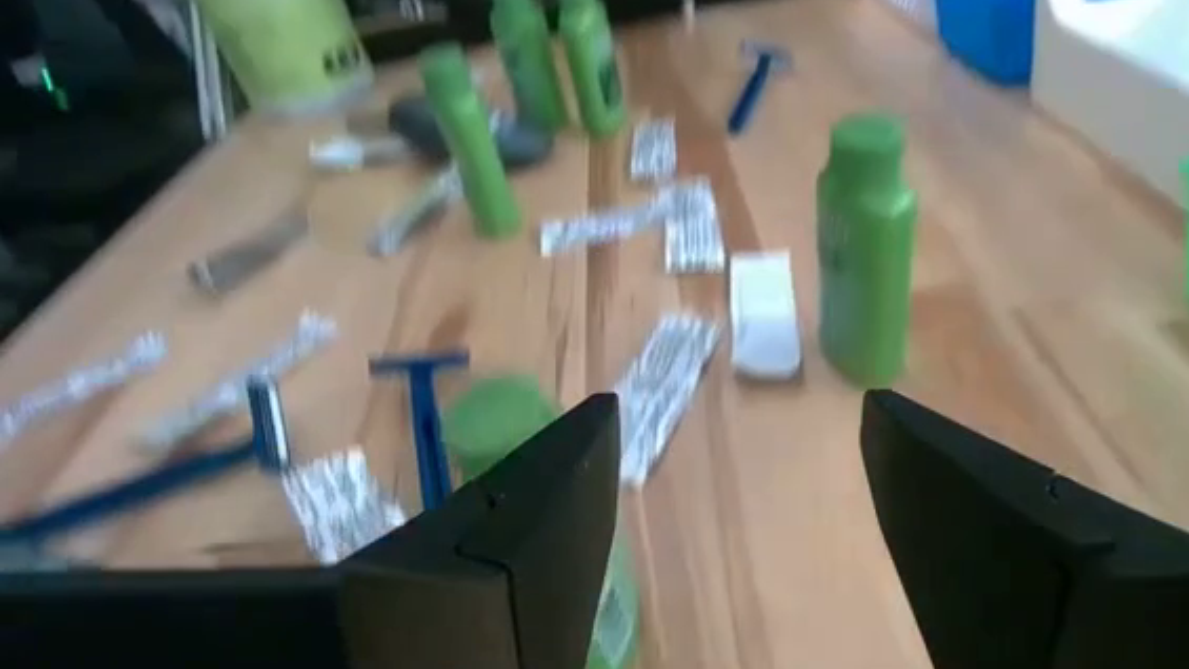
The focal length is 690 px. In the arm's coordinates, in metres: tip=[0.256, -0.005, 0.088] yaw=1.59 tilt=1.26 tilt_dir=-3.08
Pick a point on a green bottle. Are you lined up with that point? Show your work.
Green bottle: at (868, 203)
Where the gripper would land if lowered straight down: below the image
Error right in the image: about 0.043 m
Error up in the image: about 0.115 m
Image right, in the arm's axes = (cos(yaw), sin(yaw)) = (cos(1.59), sin(1.59)) = (-0.019, 1.000)
Image up, in the arm's axes = (-sin(yaw), cos(yaw)) = (-1.000, -0.019)
Move = error right * image right + error up * image up = 0.043 * (-0.019, 1.000) + 0.115 * (-1.000, -0.019) = (-0.116, 0.041) m
New position = tip + move = (0.256, -0.005) + (-0.116, 0.041) = (0.140, 0.036) m
Distance to move = sqrt((-0.116)^2 + 0.041^2) = 0.123 m
Lined up (within 0.02 m)? 0.123 >= 0.02, so no
